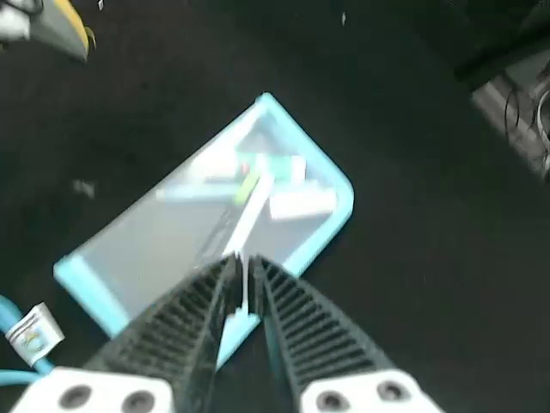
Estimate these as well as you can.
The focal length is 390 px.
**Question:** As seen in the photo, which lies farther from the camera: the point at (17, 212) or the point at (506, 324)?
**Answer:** The point at (506, 324)

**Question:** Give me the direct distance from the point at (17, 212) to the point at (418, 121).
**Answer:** 37.6 centimetres

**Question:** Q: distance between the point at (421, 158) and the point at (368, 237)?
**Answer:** 10.6 centimetres

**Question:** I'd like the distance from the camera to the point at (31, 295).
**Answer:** 28.7 centimetres

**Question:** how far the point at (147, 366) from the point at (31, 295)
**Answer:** 26.4 centimetres

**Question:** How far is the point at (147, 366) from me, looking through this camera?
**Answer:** 8.0 centimetres

